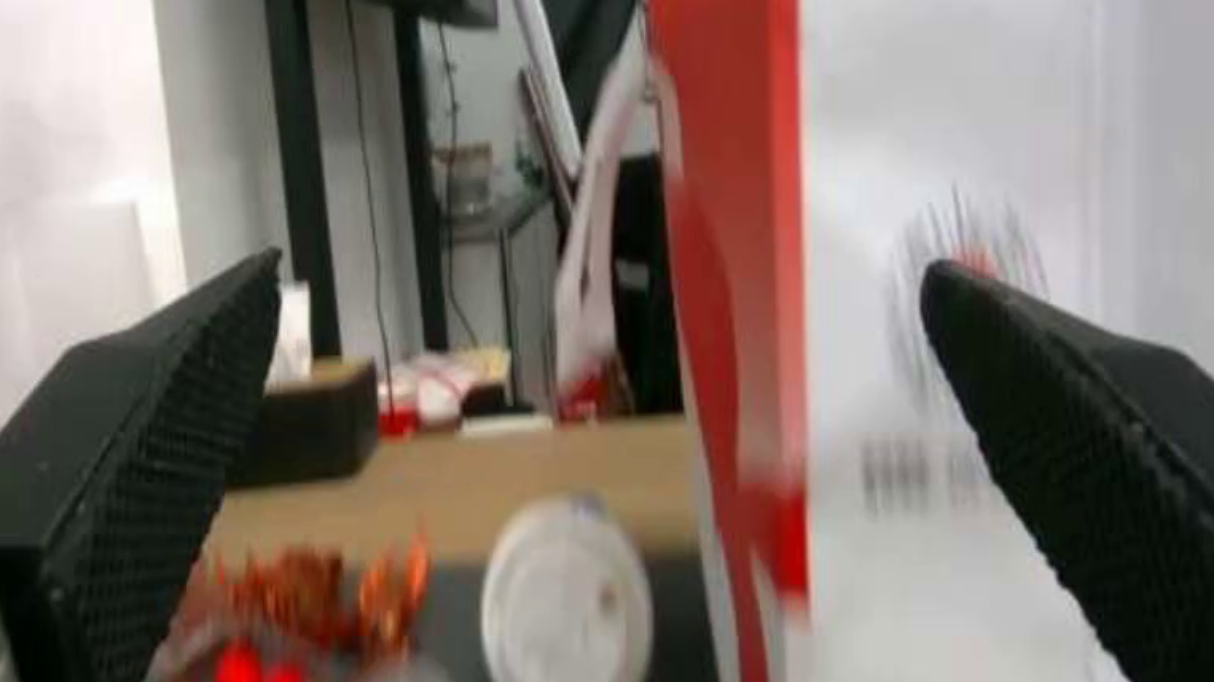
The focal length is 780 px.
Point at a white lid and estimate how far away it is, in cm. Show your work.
Pixel: (564, 588)
Endpoints: (481, 623), (652, 623)
Span in the image = 652 - 481 = 171 px
True span: about 8.8 cm
Distance = focal length * true span / span in the image = 780 * 8.8 / 171 = 40.1 cm
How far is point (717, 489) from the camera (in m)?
0.290
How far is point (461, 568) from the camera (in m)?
0.576
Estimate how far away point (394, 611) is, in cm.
49.1
